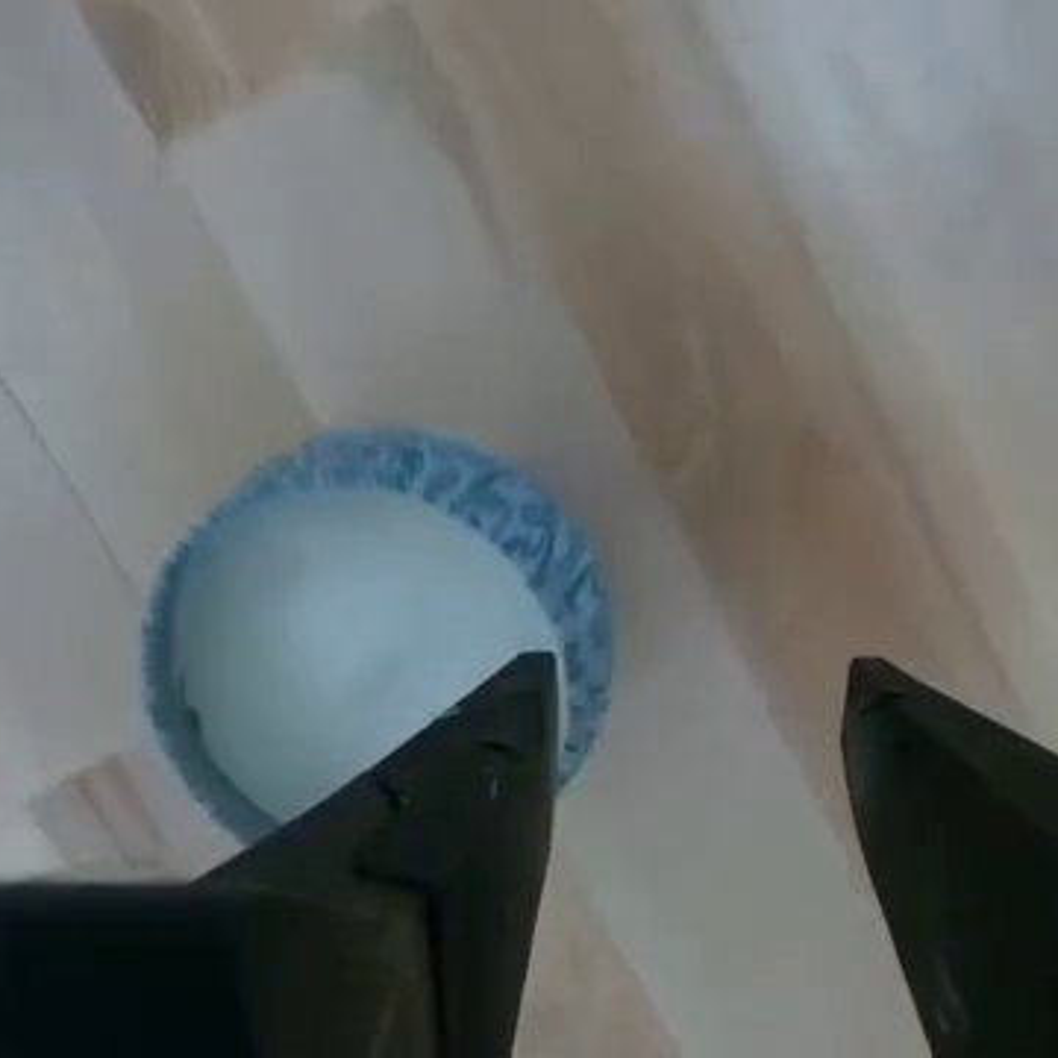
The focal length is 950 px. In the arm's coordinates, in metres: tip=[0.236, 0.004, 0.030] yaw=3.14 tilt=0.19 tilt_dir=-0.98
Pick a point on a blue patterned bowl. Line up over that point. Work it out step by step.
Blue patterned bowl: pixel (412, 465)
Going straight down, the gripper lands at: (706, 586)
Gap right in the image ~ -0.038 m
Gap up in the image ~ 0.023 m
Image right, in the arm's axes = (cos(yaw), sin(yaw)) = (cos(3.14), sin(3.14)) = (-1.000, 0.002)
Image up, in the arm's axes = (-sin(yaw), cos(yaw)) = (-0.002, -1.000)
Move = gap right * image right + gap up * image up = -0.038 * (-1.000, 0.002) + 0.023 * (-0.002, -1.000) = (0.038, -0.023) m
Target = tip + move = (0.236, 0.004) + (0.038, -0.023) = (0.274, -0.019) m
Length of the move = sqrt(0.038**2 + (-0.023)**2) = 0.044 m
Already lined up (within 0.02 m)? 0.044 >= 0.02, so no
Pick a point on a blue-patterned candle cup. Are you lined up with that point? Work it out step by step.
Blue-patterned candle cup: pixel (386, 562)
Going straight down, the gripper lands at: (706, 586)
Gap right in the image ~ -0.040 m
Gap up in the image ~ 0.012 m
Image right, in the arm's axes = (cos(yaw), sin(yaw)) = (cos(3.14), sin(3.14)) = (-1.000, 0.002)
Image up, in the arm's axes = (-sin(yaw), cos(yaw)) = (-0.002, -1.000)
Move = gap right * image right + gap up * image up = -0.040 * (-1.000, 0.002) + 0.012 * (-0.002, -1.000) = (0.040, -0.012) m
Target = tip + move = (0.236, 0.004) + (0.040, -0.012) = (0.276, -0.008) m
Length of the move = sqrt(0.040**2 + (-0.012)**2) = 0.042 m
Lined up (within 0.02 m)? 0.042 >= 0.02, so no
